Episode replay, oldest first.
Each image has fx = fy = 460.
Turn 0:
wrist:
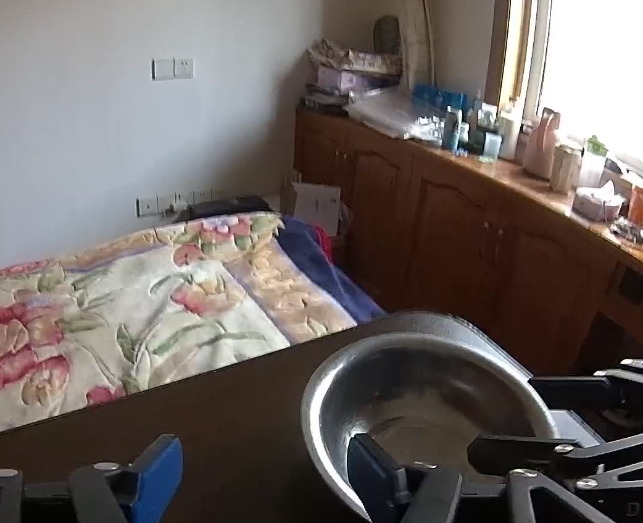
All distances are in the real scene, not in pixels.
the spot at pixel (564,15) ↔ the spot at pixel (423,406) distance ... 1.74 m
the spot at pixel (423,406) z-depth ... 0.23 m
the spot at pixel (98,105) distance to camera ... 1.52 m
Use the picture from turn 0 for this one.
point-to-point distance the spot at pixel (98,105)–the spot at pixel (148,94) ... 0.20 m
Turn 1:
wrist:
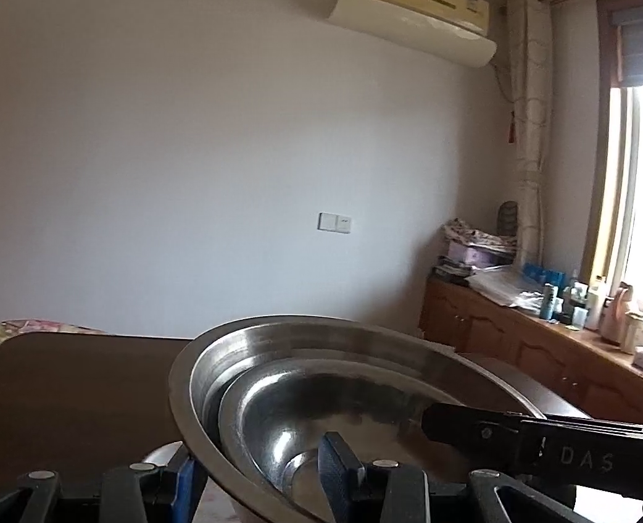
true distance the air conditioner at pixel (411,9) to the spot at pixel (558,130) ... 0.90 m
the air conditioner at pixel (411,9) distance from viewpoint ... 1.99 m
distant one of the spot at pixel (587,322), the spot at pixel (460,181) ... the spot at pixel (460,181)
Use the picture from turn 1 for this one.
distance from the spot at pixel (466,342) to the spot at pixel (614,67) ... 1.52 m
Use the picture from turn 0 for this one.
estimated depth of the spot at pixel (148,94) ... 1.61 m
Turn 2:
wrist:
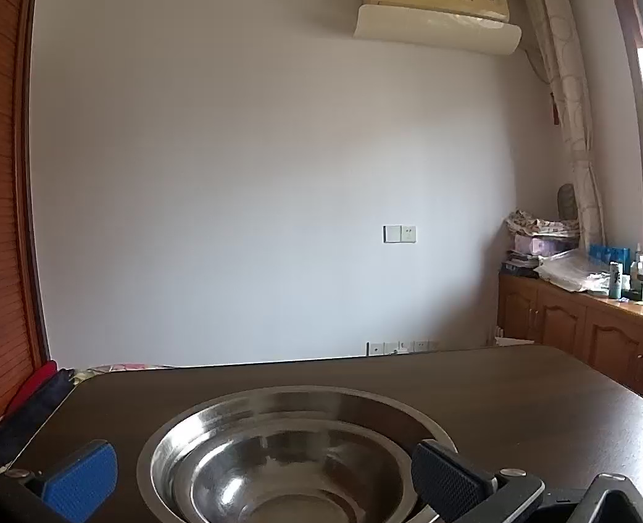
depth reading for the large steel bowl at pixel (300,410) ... 0.25 m
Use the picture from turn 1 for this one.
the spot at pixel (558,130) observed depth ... 2.02 m
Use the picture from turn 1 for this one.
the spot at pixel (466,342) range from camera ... 2.02 m
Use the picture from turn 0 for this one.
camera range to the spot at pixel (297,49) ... 1.86 m
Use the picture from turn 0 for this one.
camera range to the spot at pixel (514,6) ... 1.41 m
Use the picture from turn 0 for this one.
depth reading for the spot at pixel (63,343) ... 0.77 m
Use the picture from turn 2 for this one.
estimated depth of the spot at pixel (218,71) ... 2.06 m
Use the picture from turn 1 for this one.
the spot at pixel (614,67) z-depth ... 1.70 m
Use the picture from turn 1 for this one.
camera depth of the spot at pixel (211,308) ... 2.12 m
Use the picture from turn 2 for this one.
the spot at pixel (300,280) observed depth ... 2.19 m
